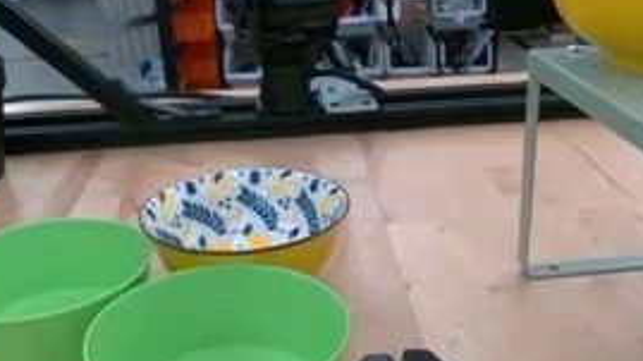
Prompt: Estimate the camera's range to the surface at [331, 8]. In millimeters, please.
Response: 708 millimeters

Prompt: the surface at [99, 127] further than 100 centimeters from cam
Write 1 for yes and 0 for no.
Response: 0

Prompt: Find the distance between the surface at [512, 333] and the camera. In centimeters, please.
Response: 41.4 centimeters

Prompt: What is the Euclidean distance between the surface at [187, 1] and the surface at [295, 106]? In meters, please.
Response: 2.216 meters

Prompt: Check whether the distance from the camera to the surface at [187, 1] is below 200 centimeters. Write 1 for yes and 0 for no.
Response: 0

